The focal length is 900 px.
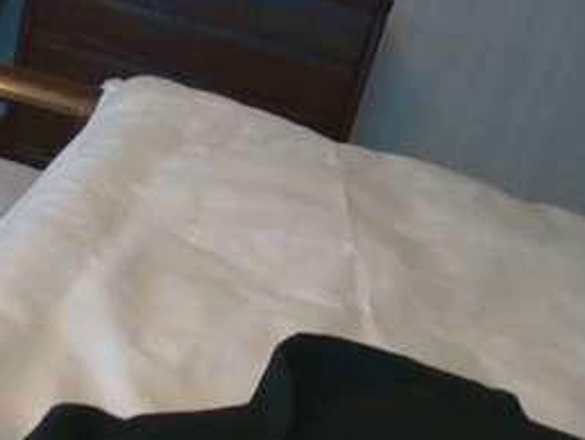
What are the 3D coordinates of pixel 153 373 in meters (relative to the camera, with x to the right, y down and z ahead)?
(-0.078, 0.085, 0.491)

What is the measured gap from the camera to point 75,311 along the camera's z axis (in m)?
0.54

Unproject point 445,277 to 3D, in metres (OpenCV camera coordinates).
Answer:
(0.142, 0.056, 0.868)

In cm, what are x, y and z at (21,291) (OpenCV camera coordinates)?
(-16.8, 4.3, 54.2)

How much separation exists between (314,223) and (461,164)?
2.78 meters

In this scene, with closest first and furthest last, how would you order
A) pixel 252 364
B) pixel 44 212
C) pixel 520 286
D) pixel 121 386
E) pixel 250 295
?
1. pixel 121 386
2. pixel 252 364
3. pixel 250 295
4. pixel 44 212
5. pixel 520 286

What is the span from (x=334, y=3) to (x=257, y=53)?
280 millimetres

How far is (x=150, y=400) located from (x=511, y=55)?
3237 millimetres

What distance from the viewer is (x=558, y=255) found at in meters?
1.11

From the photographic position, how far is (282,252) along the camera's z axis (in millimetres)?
783

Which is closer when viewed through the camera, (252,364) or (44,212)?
(252,364)

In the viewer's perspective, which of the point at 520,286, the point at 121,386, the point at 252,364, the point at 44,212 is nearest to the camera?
the point at 121,386

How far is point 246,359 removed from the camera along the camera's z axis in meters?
0.54

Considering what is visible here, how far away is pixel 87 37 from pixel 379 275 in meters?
2.38

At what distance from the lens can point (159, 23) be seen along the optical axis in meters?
2.96

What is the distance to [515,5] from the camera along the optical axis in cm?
346.8

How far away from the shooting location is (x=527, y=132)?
3.58m

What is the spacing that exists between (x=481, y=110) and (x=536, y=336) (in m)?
2.86

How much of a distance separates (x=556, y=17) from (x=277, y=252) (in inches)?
116.56

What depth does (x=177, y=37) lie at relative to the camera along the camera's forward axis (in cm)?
296.8

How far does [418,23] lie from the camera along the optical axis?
3.47 m

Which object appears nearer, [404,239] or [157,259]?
[157,259]

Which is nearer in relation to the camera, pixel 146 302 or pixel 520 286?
pixel 146 302
